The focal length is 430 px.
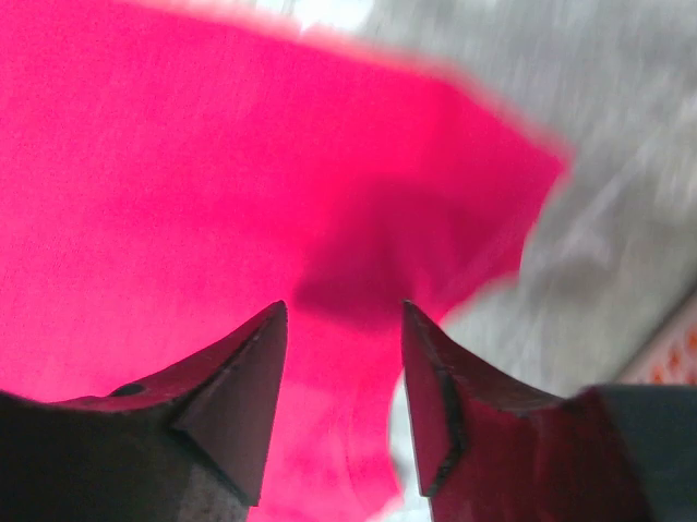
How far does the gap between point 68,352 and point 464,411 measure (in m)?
0.175

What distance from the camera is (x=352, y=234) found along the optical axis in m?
0.153

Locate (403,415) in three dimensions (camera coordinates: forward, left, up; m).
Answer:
(0.208, -0.027, -0.075)

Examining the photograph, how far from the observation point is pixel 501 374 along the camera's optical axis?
0.086m

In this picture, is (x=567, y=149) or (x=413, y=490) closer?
(x=567, y=149)

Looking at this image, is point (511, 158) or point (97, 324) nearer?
point (511, 158)

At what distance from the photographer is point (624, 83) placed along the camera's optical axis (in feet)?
0.429

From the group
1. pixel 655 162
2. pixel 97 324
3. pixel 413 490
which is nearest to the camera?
pixel 655 162

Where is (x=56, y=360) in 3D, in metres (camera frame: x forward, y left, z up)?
(0.178, 0.121, -0.041)

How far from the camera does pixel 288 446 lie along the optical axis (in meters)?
0.213

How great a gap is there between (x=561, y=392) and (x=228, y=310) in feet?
0.531

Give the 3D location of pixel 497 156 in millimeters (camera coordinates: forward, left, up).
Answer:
(141, -50, 35)

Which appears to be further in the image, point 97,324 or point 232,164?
point 97,324

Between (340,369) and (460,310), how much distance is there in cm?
5.8

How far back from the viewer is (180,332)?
0.571 ft

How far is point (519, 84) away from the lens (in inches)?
5.10

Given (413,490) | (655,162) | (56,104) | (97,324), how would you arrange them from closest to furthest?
(56,104), (655,162), (97,324), (413,490)

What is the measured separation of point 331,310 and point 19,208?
0.112 metres

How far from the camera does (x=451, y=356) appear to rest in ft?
0.312

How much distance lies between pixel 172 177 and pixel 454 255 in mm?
101

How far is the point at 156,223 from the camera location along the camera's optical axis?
150mm

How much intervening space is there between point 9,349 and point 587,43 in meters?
0.235

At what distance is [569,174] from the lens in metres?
0.146
